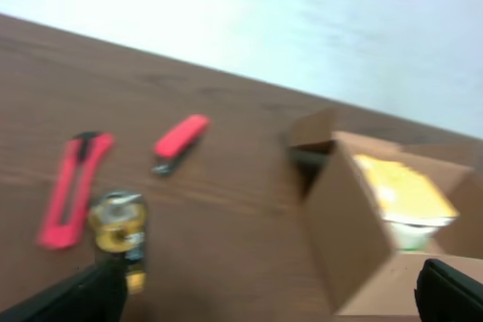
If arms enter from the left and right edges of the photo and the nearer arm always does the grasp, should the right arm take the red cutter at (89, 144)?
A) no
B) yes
A
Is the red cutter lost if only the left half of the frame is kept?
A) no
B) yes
A
